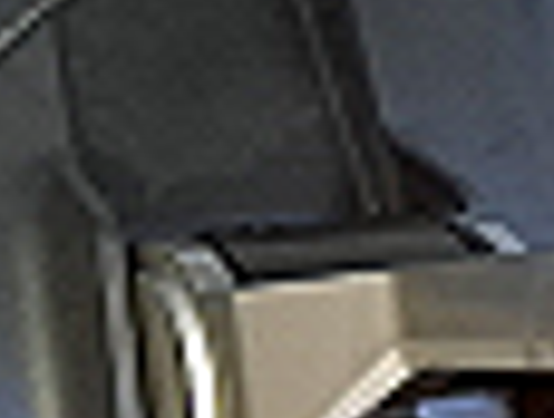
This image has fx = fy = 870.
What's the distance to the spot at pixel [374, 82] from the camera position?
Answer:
0.547 m
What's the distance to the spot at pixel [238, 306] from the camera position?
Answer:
0.329 m
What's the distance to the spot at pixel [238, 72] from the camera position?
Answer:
0.540 m
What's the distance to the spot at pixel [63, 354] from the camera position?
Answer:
0.391 m
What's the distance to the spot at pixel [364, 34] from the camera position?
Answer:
0.555 m
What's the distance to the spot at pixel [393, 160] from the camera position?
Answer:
0.538 m
